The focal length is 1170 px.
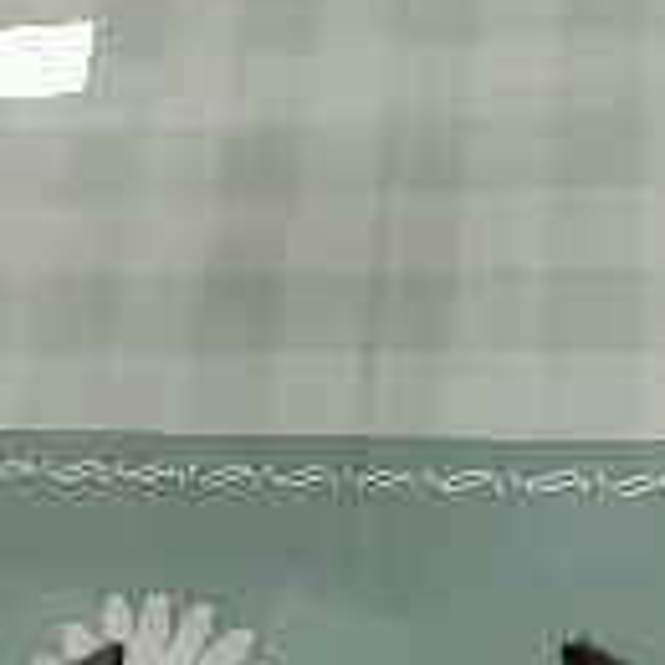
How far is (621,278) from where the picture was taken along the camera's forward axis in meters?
0.508

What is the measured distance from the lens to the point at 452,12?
578 millimetres

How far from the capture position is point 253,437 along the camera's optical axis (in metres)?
0.521

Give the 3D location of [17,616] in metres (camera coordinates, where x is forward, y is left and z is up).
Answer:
(0.511, 0.140, -0.126)

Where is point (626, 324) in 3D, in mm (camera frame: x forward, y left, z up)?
(500, -125, 3)

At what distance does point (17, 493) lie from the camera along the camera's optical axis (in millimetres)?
535

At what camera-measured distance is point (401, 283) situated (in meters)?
0.532

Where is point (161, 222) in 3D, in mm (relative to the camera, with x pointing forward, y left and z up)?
(573, 83, 53)

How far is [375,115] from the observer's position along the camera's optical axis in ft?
1.856

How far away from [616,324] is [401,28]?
186 millimetres

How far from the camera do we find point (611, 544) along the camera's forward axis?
0.466 m

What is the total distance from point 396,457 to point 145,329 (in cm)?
13.8

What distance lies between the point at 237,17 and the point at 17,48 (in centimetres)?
12.1

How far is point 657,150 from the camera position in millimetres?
526

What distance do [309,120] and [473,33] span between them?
0.087 metres

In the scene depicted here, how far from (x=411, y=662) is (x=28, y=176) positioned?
0.313 meters

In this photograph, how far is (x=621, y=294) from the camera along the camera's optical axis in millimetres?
506

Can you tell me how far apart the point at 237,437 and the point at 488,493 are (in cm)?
11.5
